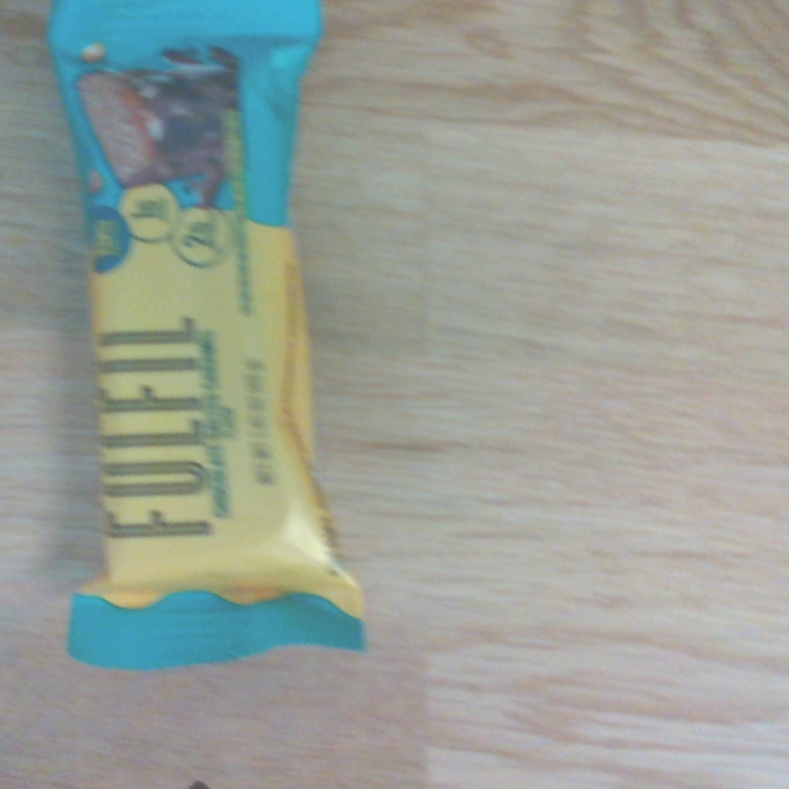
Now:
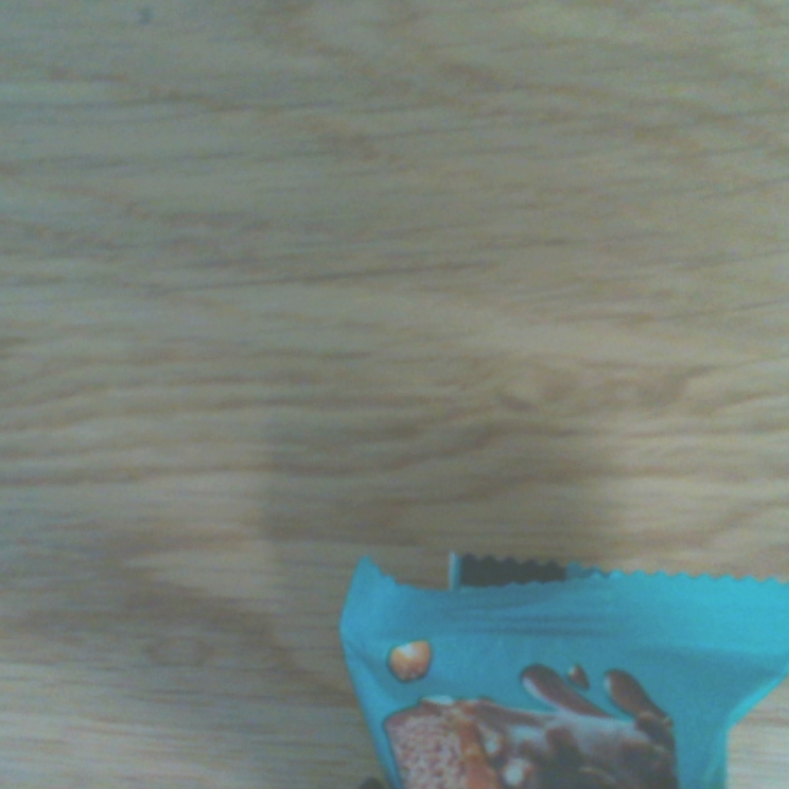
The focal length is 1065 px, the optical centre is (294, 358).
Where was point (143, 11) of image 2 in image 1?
out of view
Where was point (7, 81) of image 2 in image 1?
out of view
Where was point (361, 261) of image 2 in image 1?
out of view
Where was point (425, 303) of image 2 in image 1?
out of view
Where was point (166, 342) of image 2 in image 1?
out of view
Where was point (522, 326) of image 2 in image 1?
out of view
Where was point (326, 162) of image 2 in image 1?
out of view
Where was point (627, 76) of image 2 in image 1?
out of view
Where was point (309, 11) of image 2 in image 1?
out of view
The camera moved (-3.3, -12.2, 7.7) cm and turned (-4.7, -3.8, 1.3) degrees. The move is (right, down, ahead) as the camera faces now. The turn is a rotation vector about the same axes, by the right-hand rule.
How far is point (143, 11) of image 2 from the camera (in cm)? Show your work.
Match in image 1: out of view, so can't triangulate
Estimated depth ≈ 15.0 cm
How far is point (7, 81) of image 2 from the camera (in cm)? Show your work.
Match in image 1: out of view, so can't triangulate
Estimated depth ≈ 15.2 cm
